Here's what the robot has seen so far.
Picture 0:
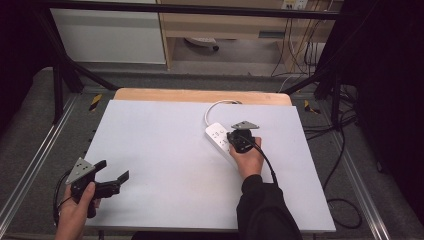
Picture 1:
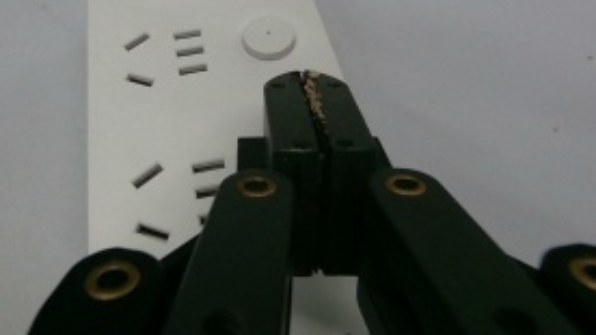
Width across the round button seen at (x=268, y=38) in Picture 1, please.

14 mm.

